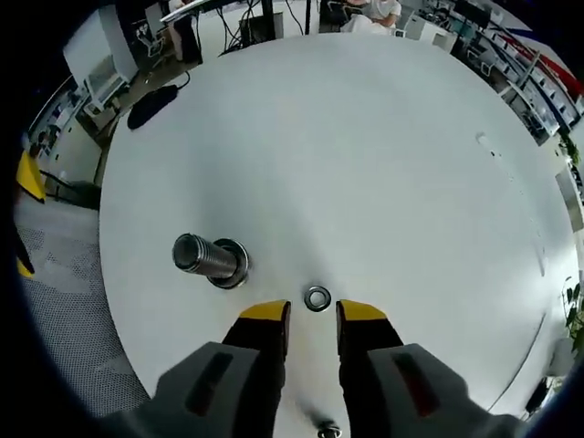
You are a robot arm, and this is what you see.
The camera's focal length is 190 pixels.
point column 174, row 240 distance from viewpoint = 6 inches
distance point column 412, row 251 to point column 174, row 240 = 8 inches
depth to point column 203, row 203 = 6 inches
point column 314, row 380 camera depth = 4 inches
